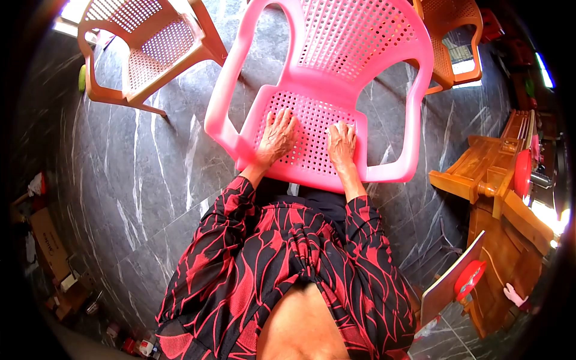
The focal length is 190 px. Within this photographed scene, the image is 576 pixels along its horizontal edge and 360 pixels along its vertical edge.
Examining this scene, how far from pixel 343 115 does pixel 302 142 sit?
0.545 feet

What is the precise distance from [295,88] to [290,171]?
10.01 inches

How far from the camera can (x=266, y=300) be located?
7.16 inches

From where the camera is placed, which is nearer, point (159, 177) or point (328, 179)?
point (328, 179)

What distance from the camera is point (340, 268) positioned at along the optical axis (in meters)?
0.270

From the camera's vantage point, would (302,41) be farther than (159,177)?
No

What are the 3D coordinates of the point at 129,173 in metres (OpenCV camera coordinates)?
(-0.992, -0.043, 0.838)

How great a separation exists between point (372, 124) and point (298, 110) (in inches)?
21.85

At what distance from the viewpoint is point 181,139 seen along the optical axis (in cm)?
81.9

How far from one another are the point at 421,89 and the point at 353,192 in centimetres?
32.3

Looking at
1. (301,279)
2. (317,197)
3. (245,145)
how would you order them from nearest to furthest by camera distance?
(301,279), (245,145), (317,197)

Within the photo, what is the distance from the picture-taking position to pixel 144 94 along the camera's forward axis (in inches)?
19.06

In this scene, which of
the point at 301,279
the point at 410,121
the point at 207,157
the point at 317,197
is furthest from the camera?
the point at 207,157

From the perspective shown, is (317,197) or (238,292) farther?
(317,197)

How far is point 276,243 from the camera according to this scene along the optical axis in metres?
0.297

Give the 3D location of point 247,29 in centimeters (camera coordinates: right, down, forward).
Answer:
(-8.1, -30.6, 27.5)

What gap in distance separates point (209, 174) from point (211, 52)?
573 millimetres

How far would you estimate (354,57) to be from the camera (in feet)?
1.258

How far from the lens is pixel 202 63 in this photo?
0.744 m

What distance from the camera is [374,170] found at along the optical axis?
480mm

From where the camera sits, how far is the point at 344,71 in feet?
1.447

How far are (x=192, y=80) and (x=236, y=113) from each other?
0.323 metres

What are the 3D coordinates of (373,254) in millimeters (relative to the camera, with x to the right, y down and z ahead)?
(171, 148, 320)
